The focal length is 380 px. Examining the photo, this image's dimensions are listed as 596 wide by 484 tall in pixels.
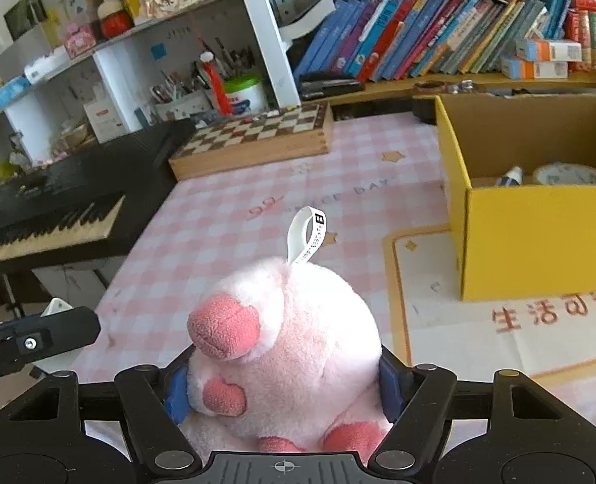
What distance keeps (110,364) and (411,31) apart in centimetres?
75.0

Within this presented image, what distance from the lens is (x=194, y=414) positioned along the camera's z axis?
10.4cm

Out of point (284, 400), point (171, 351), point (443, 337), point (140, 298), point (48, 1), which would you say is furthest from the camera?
point (48, 1)

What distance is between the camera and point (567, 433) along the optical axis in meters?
0.051

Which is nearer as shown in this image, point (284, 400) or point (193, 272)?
point (284, 400)

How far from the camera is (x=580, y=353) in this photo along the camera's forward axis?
23.1cm

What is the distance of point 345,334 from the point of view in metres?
0.102

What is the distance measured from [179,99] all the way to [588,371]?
0.927 metres

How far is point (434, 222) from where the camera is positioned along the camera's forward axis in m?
0.401

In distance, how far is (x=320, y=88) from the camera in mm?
705

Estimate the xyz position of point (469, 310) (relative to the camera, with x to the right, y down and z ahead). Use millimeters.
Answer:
(149, 57, 299)

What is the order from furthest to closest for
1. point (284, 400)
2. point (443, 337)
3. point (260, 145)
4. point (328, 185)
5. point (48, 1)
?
point (48, 1), point (260, 145), point (328, 185), point (443, 337), point (284, 400)

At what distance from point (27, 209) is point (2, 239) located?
3.92 inches

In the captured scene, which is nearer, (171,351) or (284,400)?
(284,400)

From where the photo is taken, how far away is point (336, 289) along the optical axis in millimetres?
107

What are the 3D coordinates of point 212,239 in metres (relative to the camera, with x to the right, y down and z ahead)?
(-0.111, -0.004, 0.483)

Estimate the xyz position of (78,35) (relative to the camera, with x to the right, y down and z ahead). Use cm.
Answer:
(-51.2, -49.7, 68.3)

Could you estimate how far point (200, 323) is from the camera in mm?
93

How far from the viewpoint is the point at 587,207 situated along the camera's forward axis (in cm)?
21.4

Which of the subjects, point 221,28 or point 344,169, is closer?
point 344,169

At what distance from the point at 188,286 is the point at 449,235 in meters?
0.296

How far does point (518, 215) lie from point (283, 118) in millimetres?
494

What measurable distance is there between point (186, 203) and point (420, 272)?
391 mm
